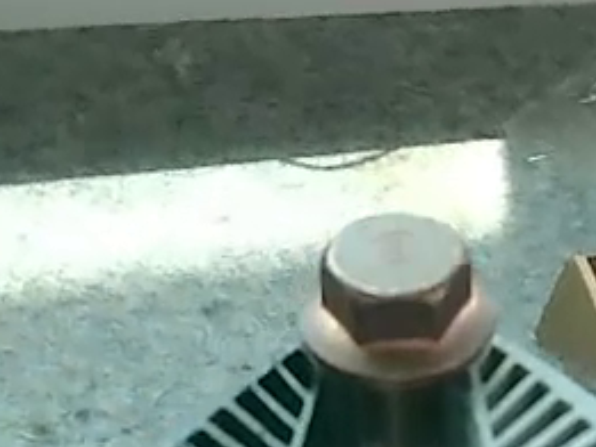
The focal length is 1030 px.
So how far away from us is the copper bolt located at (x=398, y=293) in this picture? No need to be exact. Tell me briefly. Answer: 11 cm from the camera.
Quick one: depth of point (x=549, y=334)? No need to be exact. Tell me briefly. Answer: About 39 cm.
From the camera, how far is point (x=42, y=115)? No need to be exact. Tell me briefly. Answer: 46 cm, roughly.
